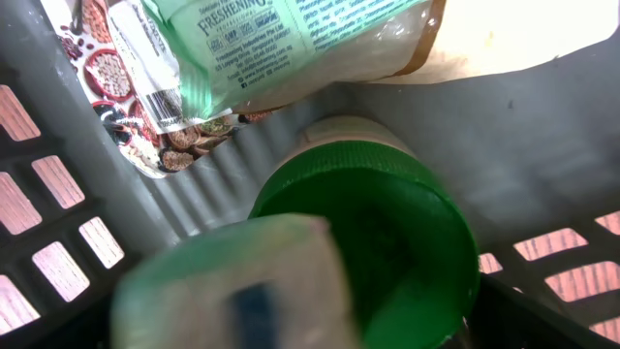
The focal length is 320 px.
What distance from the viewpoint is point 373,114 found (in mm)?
155

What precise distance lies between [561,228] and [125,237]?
0.222m

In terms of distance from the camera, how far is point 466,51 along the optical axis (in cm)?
13.1

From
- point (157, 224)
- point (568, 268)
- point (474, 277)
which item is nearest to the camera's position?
point (474, 277)

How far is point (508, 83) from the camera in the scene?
14.6cm

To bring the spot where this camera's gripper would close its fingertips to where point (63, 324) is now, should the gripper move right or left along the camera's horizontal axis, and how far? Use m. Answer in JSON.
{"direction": "left", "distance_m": 0.048}

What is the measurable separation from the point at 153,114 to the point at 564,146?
7.55 inches

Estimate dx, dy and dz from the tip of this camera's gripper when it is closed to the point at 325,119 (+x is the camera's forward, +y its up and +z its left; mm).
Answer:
(59, 61, -8)

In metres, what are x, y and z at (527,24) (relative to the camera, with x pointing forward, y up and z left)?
(0.126, 0.061, -0.087)

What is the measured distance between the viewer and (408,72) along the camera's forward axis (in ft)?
0.440

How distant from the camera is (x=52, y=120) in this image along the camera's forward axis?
0.152 m

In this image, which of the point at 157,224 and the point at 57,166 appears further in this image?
the point at 157,224

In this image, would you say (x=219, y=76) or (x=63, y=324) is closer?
(x=63, y=324)

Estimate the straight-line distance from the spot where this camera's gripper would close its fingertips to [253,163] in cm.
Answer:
8.8

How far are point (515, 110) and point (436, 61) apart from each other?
2.01 inches

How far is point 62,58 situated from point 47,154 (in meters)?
0.047

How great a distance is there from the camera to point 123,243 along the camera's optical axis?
167 mm

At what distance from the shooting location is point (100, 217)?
16.0 cm

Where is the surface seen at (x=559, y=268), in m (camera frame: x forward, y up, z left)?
(0.131, -0.039, -0.104)

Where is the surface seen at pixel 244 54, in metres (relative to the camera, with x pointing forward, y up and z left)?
(0.092, 0.035, 0.020)

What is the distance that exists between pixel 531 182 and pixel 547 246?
33 millimetres

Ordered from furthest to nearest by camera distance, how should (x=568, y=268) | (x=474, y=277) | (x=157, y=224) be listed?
(x=157, y=224) > (x=568, y=268) > (x=474, y=277)

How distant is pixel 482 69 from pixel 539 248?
0.086 metres

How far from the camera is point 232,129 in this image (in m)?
0.142

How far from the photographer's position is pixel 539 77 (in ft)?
0.471

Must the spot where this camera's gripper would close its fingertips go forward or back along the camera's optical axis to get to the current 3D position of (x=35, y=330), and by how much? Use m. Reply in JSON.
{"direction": "back", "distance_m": 0.036}

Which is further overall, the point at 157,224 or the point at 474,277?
the point at 157,224
